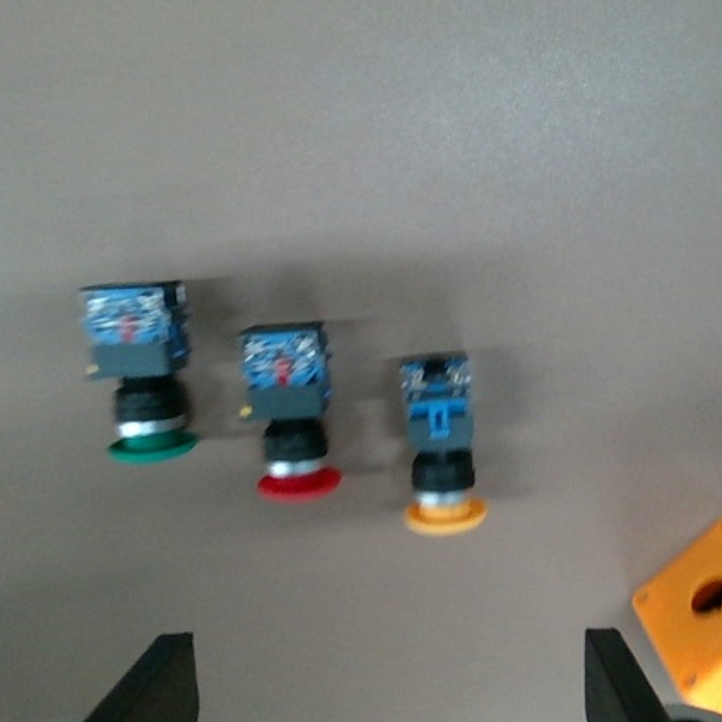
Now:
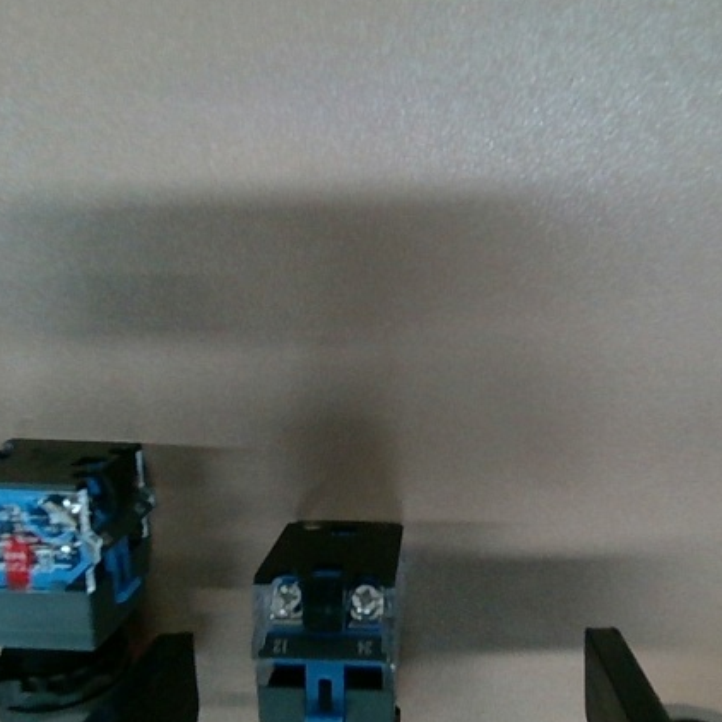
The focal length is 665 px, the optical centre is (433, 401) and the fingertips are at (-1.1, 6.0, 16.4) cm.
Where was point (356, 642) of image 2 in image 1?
[453, 390]
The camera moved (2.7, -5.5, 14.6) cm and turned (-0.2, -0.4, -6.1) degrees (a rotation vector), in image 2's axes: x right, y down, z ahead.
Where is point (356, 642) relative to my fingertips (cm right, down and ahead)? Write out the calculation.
In image 1: (453, 390)
Lens distortion: small
With the camera's turn undone = (453, 390) rotated by (0.2, 0.4, 6.1) degrees = (459, 390)
Shift in y = 390 - 642 = -252 px
Pixels from centre = 390 - 401 = -11 px
Depth = (focal length × move down - pixels from centre × move ahead) / shift = (665 × (-5.5) - (-11) × 14.6) / (-252) = (-3657.5 - (-160.6)) / (-252) = -3496.9 / (-252) = 13.9 cm
Right of the camera = (x - centre x) × depth / focal length = (356 - 433) × 13.9 / 665 = -1.6 cm
Down from the camera = (y - centre y) × depth / focal length = (642 - 401) × 13.9 / 665 = 5.0 cm
From the fingertips = (right, down, depth) - fingertips = (-1.6, 5.0, 13.9) - (-1.1, 6.0, 16.4) = (-0.5, -1.0, -2.5) cm
Would closing now pinch that exact spot? maybe
